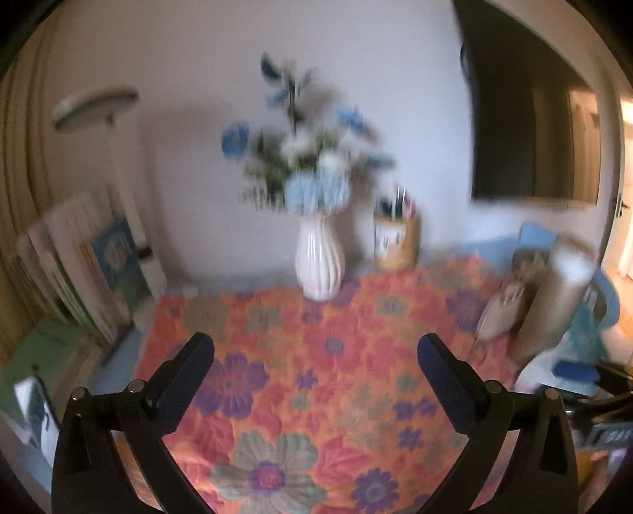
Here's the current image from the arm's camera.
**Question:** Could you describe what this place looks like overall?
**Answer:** A table or desk covered with a bright floral cloth stands against a pale wall, with a white vase of blue and white flowers at the back. Books and a lamp sit on the left, while assorted items are gathered on the right below a dark screen. Black gripper fingers reach in from the bottom of the view.

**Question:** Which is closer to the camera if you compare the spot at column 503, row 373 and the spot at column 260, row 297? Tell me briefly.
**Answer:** The spot at column 503, row 373 is in front.

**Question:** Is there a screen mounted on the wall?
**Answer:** Yes, on the right side.

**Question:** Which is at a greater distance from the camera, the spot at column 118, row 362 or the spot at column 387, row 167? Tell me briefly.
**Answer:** the spot at column 387, row 167

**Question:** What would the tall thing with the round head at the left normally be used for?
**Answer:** It looks like a desk lamp, used to light up the work surface.

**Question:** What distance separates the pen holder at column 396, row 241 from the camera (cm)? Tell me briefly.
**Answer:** Around 46.3 cm.

